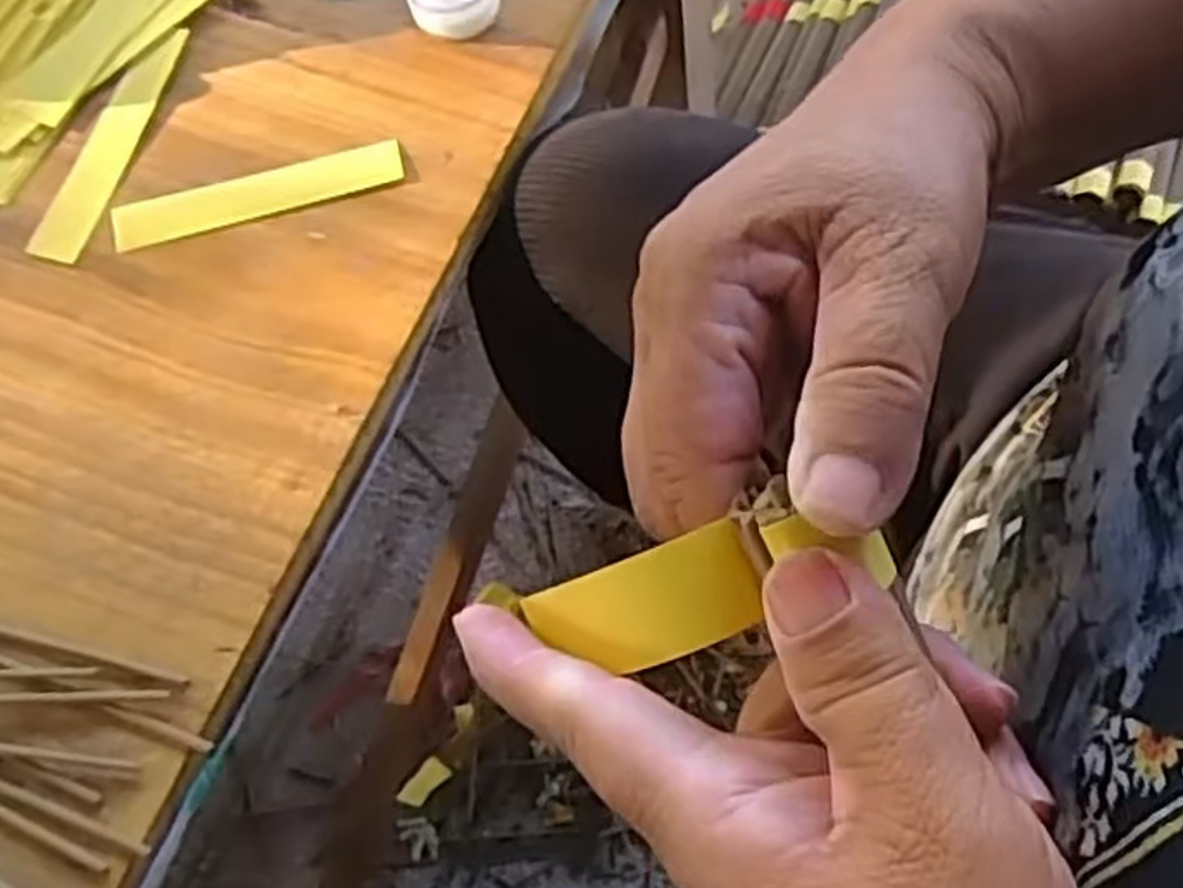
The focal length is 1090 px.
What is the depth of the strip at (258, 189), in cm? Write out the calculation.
Opposite edges: (110, 234), (405, 161)
Physical size ≈ 11.9 cm
Size in pixels = √((405 − 110)² + (234 − 161)²) = 304 px
Depth = focal length × physical size ÷ size in pixels = 1090 × 11.9 ÷ 304 = 42.7 cm
